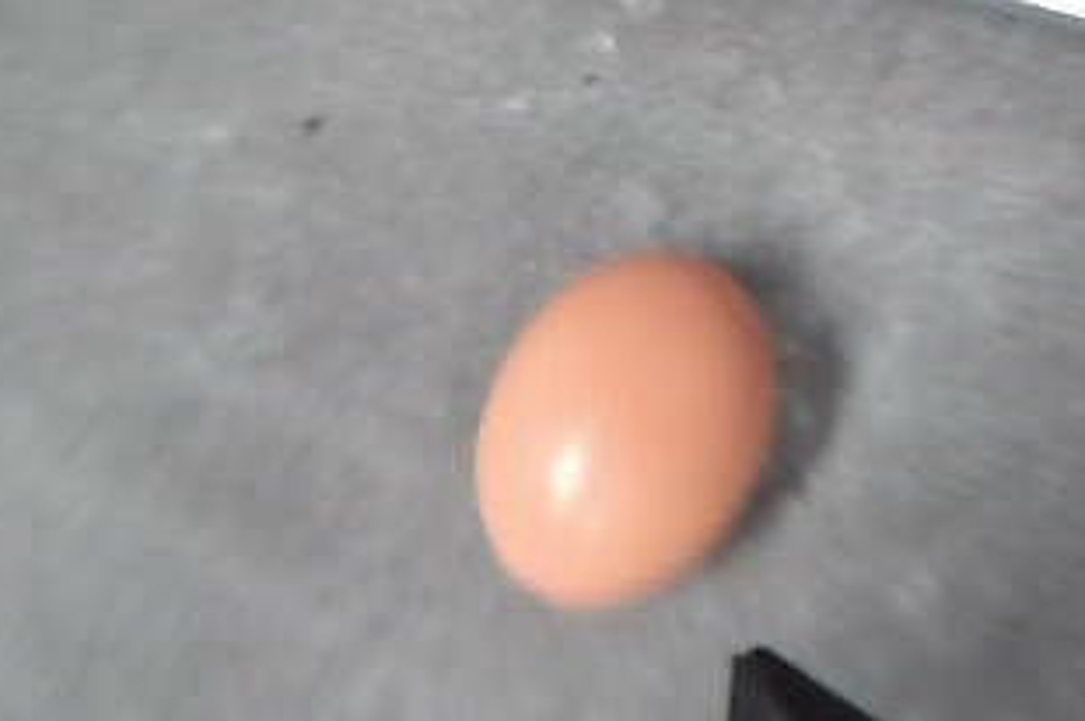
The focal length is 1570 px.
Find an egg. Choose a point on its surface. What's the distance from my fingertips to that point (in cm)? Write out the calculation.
Where the fingertips would meet: at (352, 706), depth ≈ 12.3 cm
Egg: at (624, 425), depth ≈ 24.0 cm
Ahead = object depth - fingertip depth = 24.0 - 12.3 = 11.7 cm
Right of the fingertips ≈ 4.2 cm
Down from the fingertips ≈ -1.5 cm
Total distance = √(ahead² + right² + down²) = √(11.7² + 4.2² + (-1.5)²) = 12.5 cm
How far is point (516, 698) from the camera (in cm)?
26.7
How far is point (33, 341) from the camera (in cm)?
32.7
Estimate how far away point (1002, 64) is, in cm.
27.5
